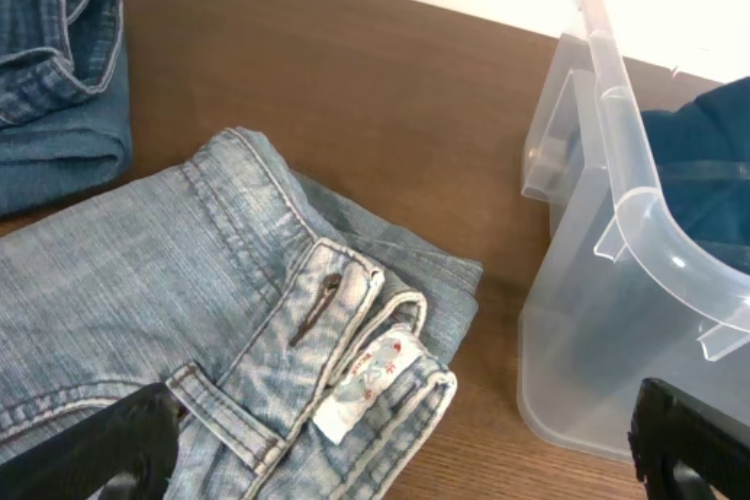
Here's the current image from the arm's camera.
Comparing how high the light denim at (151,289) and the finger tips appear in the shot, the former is higher.
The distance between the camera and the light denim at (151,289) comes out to 191 mm.
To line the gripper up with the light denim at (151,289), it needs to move 104 mm left.
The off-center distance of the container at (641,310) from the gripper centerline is 74 mm right.
